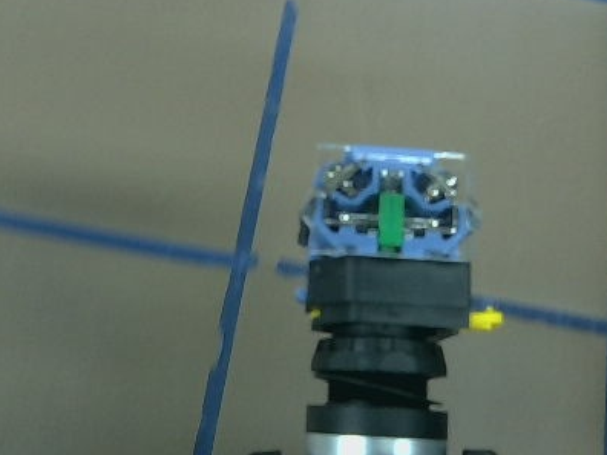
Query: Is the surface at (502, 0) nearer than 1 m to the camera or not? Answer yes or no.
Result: yes
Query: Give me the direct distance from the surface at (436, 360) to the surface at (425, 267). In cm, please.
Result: about 1.9 cm
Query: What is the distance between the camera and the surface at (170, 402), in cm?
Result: about 40.8 cm
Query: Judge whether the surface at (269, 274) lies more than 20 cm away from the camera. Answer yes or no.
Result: yes
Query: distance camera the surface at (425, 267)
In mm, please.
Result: about 137 mm
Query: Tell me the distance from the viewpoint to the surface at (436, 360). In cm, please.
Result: about 13.9 cm
